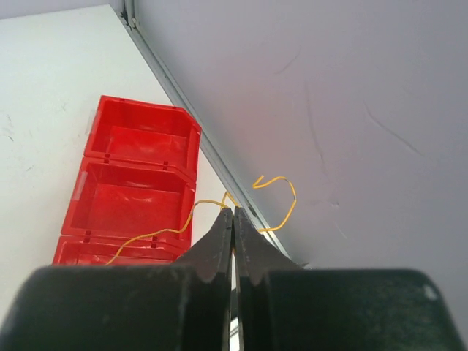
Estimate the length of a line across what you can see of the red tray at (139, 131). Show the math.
Real span ~ 17.7 cm
Opposite edges: (94, 123), (198, 146)
Apparent span = sqrt((198 - 94)**2 + (146 - 123)**2) = 107 px
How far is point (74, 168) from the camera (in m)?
0.495
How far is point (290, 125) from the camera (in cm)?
40.9
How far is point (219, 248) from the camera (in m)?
0.091
